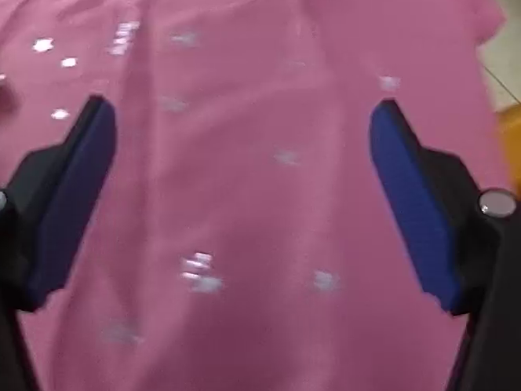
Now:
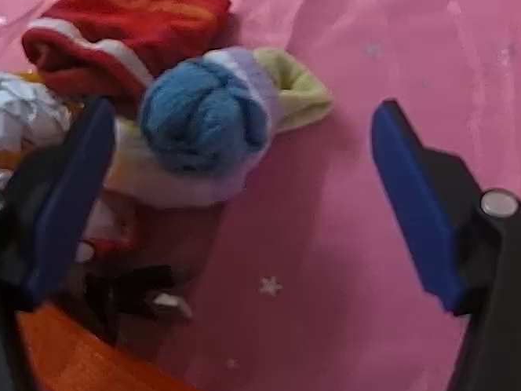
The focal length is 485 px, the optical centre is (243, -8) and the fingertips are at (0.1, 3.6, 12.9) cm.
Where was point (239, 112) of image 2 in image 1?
out of view
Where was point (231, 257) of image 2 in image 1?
out of view
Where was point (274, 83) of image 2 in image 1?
out of view
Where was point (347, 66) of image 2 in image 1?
[23, 59]
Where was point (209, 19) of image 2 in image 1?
out of view
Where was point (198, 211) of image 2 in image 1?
out of view
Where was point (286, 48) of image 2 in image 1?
out of view
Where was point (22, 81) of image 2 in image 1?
out of view
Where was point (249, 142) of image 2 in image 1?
out of view
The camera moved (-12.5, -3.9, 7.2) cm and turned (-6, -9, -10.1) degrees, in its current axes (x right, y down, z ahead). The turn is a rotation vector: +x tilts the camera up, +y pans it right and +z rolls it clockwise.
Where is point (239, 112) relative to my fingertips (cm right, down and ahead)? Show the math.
Match in image 1: out of view, so can't triangulate
Depth by eye ≈ 13.2 cm
Right of the camera = (x - centre x) · depth / focal length = (239 - 243) · 13.2 / 485 = -0.1 cm
Down from the camera = (y - centre y) · depth / focal length = (112 - (-8)) · 13.2 / 485 = 3.3 cm
Offset = (right, down, depth) - fingertips = (-0.1, 3.3, 13.2) - (0.1, 3.6, 12.9) = (-0.2, -0.3, 0.3) cm
If I closed now, would that point be between the fingertips? yes
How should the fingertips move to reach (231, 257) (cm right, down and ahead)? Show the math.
Match in image 1: out of view, so can't triangulate
Depth by eye ≈ 14.3 cm
Right of the camera ≈ -0.4 cm
Down from the camera ≈ 8.8 cm
Offset = (right, down, depth) - fingertips = (-0.4, 8.8, 14.3) - (0.1, 3.6, 12.9) = (-0.5, 5.2, 1.4) cm
If I closed now, would that point be between the fingertips? no
